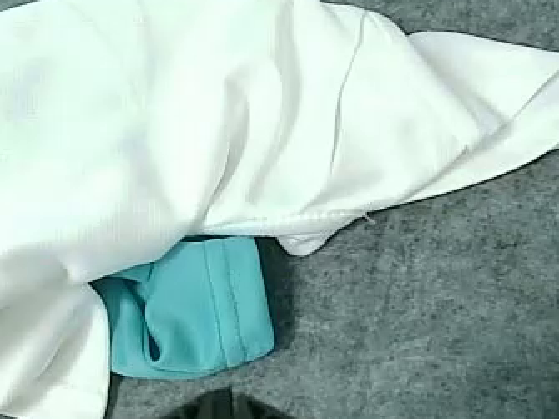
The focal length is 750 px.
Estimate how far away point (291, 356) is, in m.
0.26
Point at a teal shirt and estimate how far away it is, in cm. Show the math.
Position in the image: (191, 306)
Edge pixels: (171, 248), (199, 377)
Size in the image = √((199 - 171)² + (377 - 248)²) = 132 px
Physical size ≈ 4.5 cm
Distance = focal length × physical size / size in the image = 750 × 4.5 / 132 = 25.6 cm
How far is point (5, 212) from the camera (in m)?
0.23
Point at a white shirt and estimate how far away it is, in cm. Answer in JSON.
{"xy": [80, 134], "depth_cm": 25.0}
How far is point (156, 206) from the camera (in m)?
0.24
